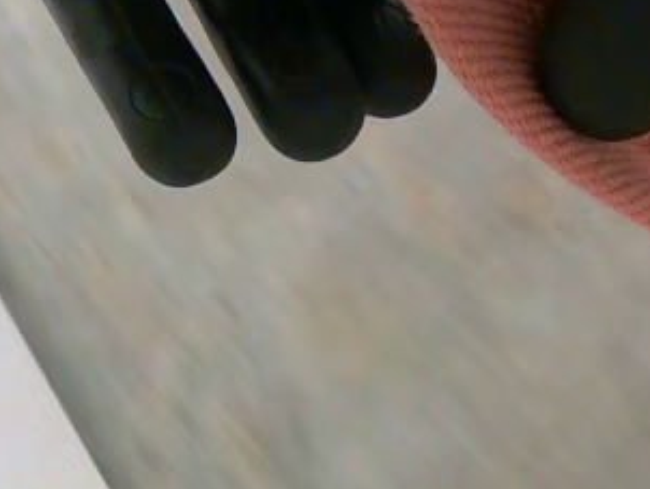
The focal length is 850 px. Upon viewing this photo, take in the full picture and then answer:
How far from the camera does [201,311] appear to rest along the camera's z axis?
22.08 inches

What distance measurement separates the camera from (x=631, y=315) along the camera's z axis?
0.494 meters

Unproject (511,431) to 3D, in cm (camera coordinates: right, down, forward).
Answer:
(11.1, 11.1, 50.5)

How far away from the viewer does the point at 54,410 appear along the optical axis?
561 millimetres

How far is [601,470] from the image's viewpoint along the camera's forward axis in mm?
490

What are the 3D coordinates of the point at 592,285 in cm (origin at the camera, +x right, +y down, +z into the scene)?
(16.2, 2.5, 50.2)

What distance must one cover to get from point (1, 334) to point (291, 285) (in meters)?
0.191

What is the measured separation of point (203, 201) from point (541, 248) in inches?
8.74

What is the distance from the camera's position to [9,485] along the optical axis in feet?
1.707

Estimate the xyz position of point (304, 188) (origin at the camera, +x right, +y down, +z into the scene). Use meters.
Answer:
(-0.012, -0.037, 0.553)

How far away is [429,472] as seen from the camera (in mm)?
514

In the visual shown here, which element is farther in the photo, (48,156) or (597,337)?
(48,156)

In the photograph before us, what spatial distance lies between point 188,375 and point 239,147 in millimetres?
151

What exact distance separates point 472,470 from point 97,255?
11.03 inches

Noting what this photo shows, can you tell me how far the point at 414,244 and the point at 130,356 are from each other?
198mm

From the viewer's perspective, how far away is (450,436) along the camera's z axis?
0.514 metres

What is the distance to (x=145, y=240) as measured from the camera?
576 mm

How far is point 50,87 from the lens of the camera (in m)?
0.605

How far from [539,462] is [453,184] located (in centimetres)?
17.4
